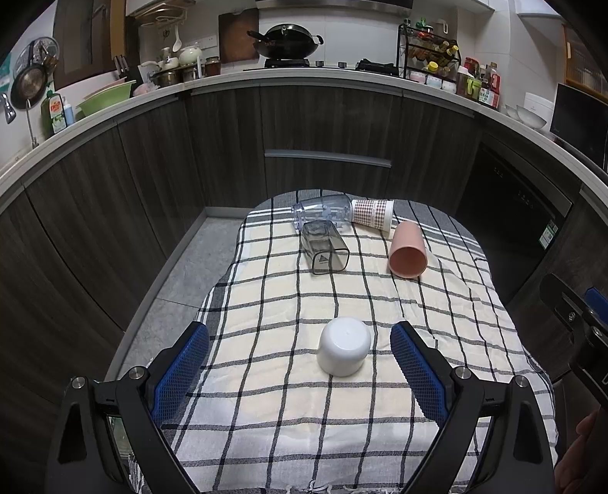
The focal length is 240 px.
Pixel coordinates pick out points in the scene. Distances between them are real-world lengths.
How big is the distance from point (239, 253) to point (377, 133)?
0.808m

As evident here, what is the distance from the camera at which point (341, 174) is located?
3.502 ft

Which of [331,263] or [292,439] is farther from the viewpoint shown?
[331,263]

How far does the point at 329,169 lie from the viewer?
41.73 inches

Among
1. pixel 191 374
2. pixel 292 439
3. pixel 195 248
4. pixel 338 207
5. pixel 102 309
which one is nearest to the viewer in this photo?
pixel 191 374

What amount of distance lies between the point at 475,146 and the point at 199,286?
56.46 inches

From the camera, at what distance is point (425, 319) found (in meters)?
0.349

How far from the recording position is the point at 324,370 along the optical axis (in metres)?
0.288

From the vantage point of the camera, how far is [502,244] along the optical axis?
0.653 metres

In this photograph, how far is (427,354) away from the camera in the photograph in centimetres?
7.9

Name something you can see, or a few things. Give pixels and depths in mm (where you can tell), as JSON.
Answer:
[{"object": "white cup", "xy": [344, 351], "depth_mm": 252}, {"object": "pink cup", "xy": [407, 253], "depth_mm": 426}, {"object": "clear cup", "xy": [322, 212]}, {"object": "checked cloth", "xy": [341, 428], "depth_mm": 228}, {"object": "checked paper cup", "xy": [373, 214], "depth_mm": 488}, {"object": "square grey cup", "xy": [325, 252]}]

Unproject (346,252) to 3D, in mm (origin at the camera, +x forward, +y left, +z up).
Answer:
(400, -72, -9)

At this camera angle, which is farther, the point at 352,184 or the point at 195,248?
the point at 195,248

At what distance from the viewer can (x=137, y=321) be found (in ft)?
2.502

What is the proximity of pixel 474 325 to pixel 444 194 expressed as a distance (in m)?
0.895

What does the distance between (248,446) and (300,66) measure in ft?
4.239

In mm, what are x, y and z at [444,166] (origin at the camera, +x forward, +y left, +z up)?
(933, -663, 385)

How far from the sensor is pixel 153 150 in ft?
2.504
